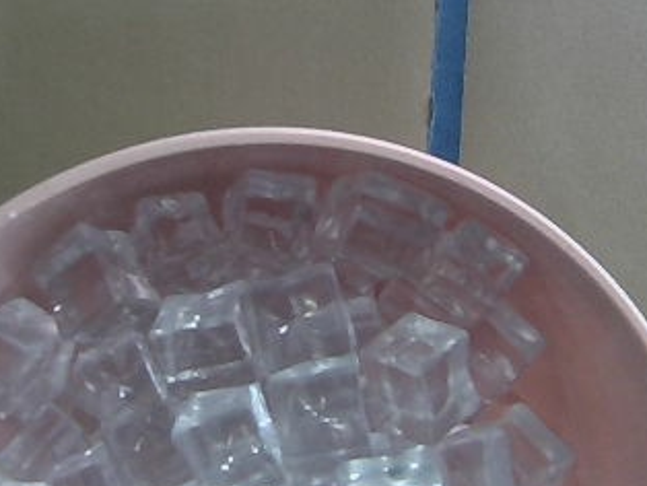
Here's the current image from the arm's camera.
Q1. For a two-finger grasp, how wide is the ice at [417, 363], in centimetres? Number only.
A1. 2.7

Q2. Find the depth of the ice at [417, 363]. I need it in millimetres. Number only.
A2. 242

